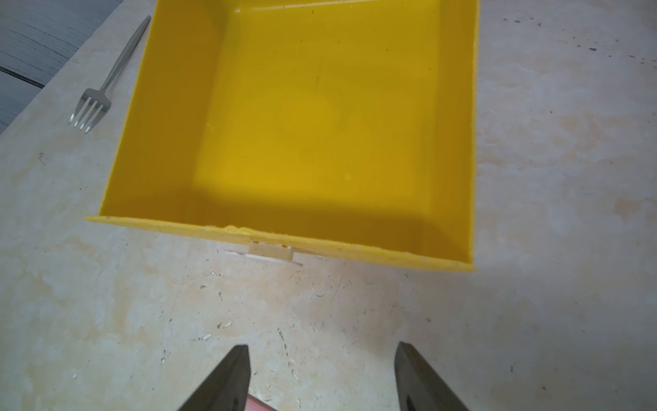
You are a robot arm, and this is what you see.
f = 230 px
**Find how much deeper the fork at (90, 107) is than the point at (422, 361) in this image. I need it in inches.**
Approx. 9.4 inches.

**Q: distance between the fork at (90, 107) and the point at (288, 328), in inches?**
Approx. 15.6 inches.

**How far back from the lens is the point at (205, 106), in inches?**
Approx. 6.9 inches.

**Farther one, the point at (156, 120) or the point at (288, 328)?**
The point at (288, 328).

